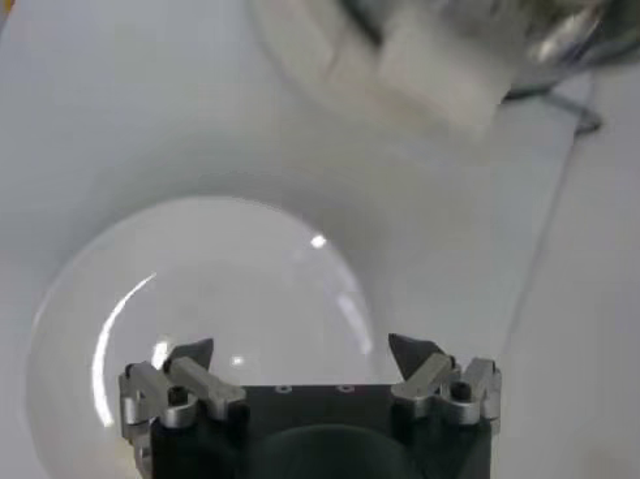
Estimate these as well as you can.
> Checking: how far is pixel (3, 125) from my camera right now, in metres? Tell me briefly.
In camera coordinates, pixel (3, 125) has a depth of 0.323 m.
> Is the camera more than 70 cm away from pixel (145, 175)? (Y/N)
N
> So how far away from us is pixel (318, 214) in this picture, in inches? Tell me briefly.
Pixel (318, 214) has a depth from the camera of 17.0 in.
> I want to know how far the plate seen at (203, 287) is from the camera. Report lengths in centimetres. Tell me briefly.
The camera sees the plate seen at (203, 287) at a depth of 38.4 cm.
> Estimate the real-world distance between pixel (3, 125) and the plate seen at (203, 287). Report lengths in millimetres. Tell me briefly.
Pixel (3, 125) and the plate seen at (203, 287) are 209 mm apart.
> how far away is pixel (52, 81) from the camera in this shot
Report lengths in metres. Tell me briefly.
From where the picture was taken, pixel (52, 81) is about 0.335 m away.
